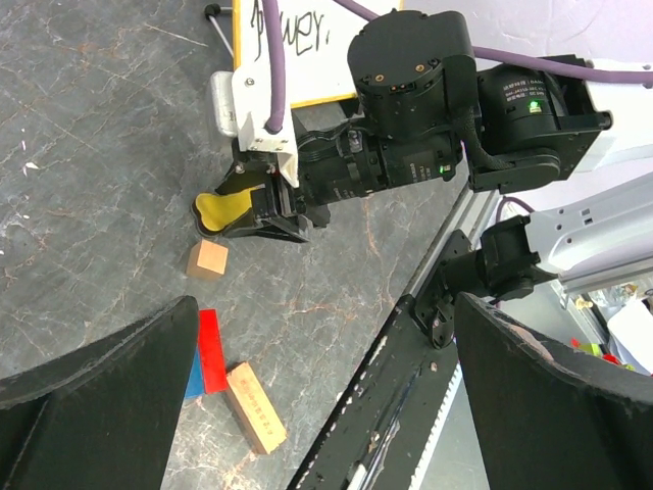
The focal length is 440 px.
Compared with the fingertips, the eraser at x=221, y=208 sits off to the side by 0.10 m left.
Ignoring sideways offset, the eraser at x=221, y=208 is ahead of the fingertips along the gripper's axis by 0.20 m.
